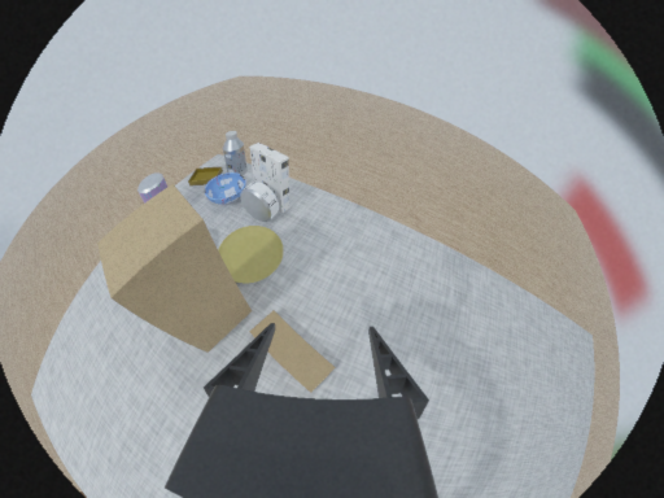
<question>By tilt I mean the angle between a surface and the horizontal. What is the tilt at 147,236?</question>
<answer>0 deg.</answer>
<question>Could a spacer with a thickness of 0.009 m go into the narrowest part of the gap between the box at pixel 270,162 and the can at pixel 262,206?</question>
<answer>Yes.</answer>
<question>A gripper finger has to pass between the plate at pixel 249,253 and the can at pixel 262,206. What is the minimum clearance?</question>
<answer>0.013 m.</answer>
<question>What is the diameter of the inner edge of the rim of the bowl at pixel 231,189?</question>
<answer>0.098 m.</answer>
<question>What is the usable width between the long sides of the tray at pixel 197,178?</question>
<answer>0.060 m.</answer>
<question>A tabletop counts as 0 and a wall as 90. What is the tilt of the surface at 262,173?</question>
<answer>90 deg.</answer>
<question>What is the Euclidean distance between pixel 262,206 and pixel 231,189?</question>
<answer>0.170 m.</answer>
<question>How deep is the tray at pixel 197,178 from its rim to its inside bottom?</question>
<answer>0.016 m.</answer>
